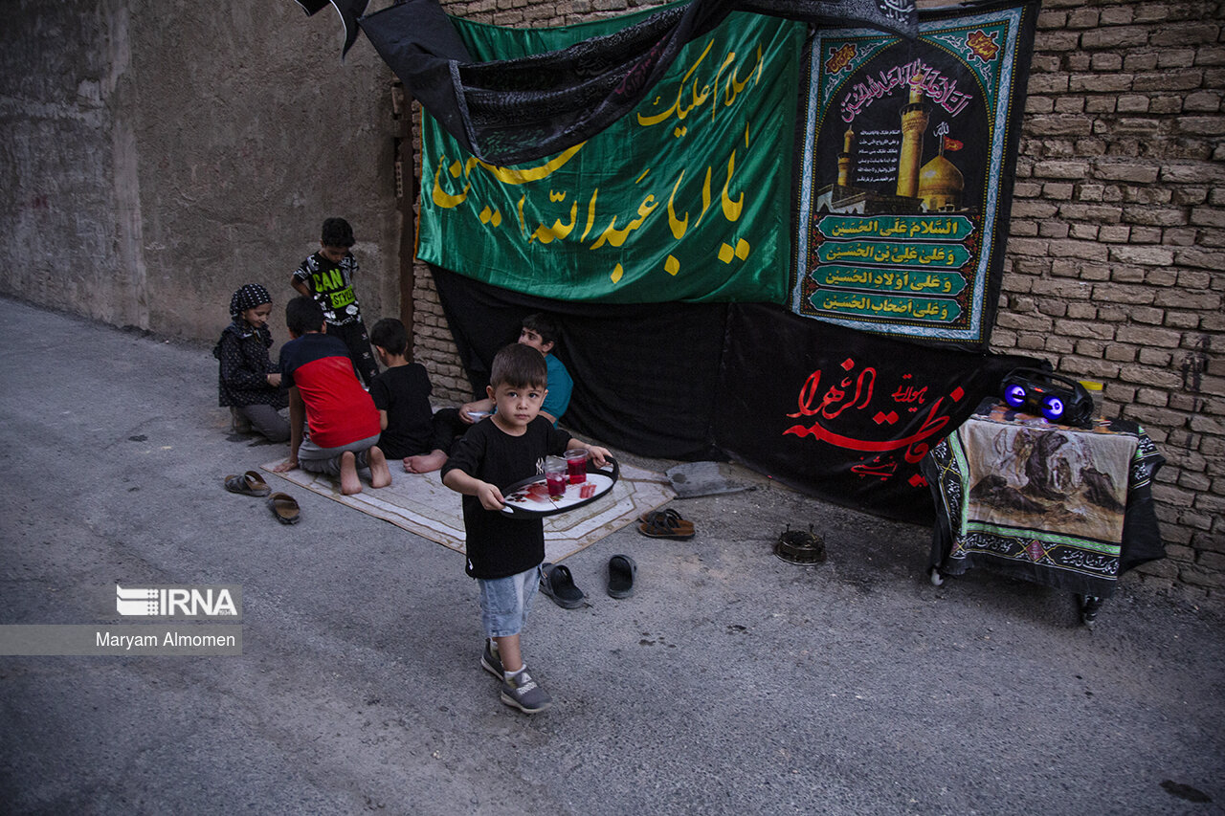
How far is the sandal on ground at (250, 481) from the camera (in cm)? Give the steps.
Edges: (224, 479), (271, 489)
Physical span ≈ 30.6 cm
Span in the image = √((271 − 224)² + (489 − 479)²) = 48 px
Focal length ≈ 780 px
Depth = focal length × physical span ÷ span in the image = 780 × 30.6 ÷ 48 = 497.2 cm
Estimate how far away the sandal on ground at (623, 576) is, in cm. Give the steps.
Edges: (623, 554), (621, 598)
Physical span ≈ 22.3 cm
Span in the image = √((623 − 621)² + (598 − 554)²) = 44 px
Depth = focal length × physical span ÷ span in the image = 780 × 22.3 ÷ 44 = 395.3 cm
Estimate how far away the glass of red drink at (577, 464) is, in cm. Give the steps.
Edges: (575, 448), (580, 483)
Physical span ≈ 12.6 cm
Span in the image = √((580 − 575)² + (483 − 448)²) = 35 px
Depth = focal length × physical span ÷ span in the image = 780 × 12.6 ÷ 35 = 280.8 cm
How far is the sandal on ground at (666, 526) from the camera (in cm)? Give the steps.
Edges: (638, 521), (694, 526)
Physical span ≈ 32.1 cm
Span in the image = √((694 − 638)² + (526 − 521)²) = 56 px
Depth = focal length × physical span ÷ span in the image = 780 × 32.1 ÷ 56 = 447.1 cm
